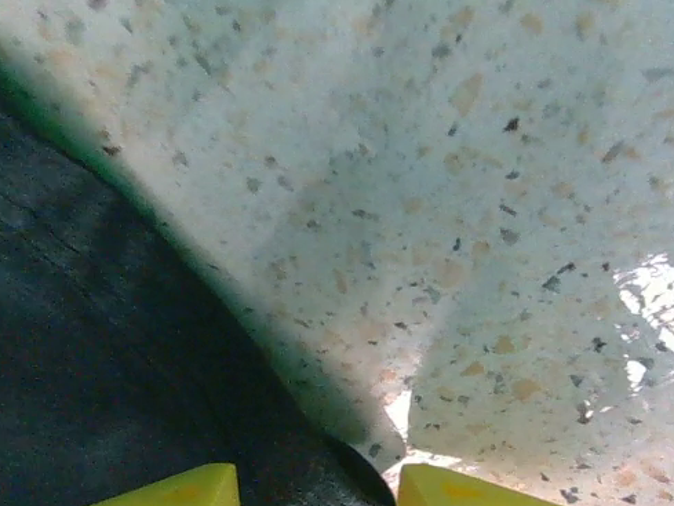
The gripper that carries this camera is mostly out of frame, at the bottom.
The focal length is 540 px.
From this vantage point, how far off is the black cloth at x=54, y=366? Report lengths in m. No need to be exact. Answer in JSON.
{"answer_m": 0.11}
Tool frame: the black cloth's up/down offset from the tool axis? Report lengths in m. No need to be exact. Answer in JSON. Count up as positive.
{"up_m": 0.01}
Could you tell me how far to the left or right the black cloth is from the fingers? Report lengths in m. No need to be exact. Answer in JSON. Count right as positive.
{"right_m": -0.05}
